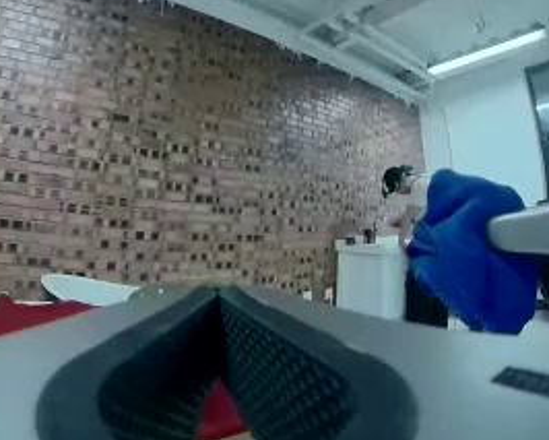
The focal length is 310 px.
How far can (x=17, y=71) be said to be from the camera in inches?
56.39

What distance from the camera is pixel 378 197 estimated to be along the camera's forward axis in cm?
387.6

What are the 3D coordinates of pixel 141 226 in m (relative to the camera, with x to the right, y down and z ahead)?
(-0.886, 0.071, 2.036)

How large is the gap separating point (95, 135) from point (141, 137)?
32.0cm

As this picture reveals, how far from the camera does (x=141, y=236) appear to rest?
2042 mm

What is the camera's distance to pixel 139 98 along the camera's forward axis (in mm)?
1972

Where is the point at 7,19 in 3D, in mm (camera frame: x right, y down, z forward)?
(-1763, -1220, 1323)

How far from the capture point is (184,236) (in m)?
2.249

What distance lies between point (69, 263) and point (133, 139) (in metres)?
0.921

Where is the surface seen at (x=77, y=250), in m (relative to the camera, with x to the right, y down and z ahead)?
(-1.205, 0.251, 1.779)

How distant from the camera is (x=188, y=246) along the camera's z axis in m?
2.277

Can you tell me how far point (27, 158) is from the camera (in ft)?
5.060

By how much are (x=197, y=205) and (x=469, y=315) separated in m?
2.190

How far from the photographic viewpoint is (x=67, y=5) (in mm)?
1567

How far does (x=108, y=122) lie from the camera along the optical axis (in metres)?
1.849

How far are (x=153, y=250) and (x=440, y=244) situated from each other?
2089mm
